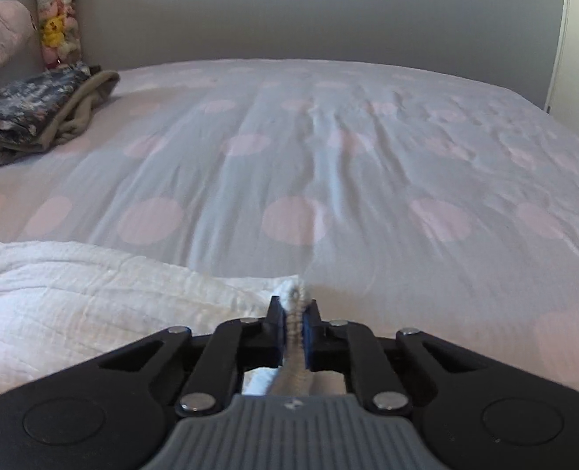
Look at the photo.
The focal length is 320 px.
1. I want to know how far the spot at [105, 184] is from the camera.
Around 37 cm.
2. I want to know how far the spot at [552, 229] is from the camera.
Around 31 cm.
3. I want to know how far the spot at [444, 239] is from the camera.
Around 30 cm.
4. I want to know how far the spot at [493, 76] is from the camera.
Around 158 cm.
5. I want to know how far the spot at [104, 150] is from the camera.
Around 44 cm.
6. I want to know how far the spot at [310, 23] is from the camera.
Around 152 cm.
